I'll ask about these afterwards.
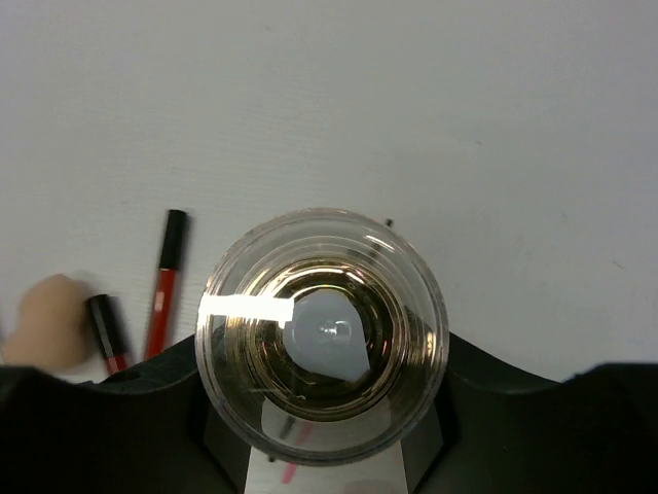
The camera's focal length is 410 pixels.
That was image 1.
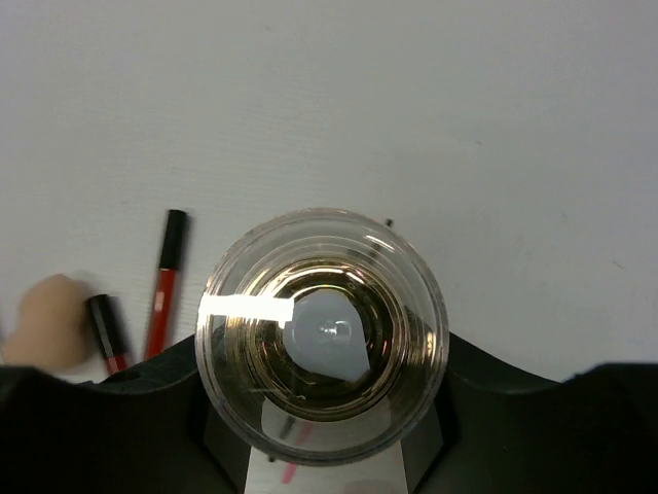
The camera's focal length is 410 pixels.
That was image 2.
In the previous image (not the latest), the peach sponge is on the left.
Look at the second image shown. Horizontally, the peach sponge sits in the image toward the left.
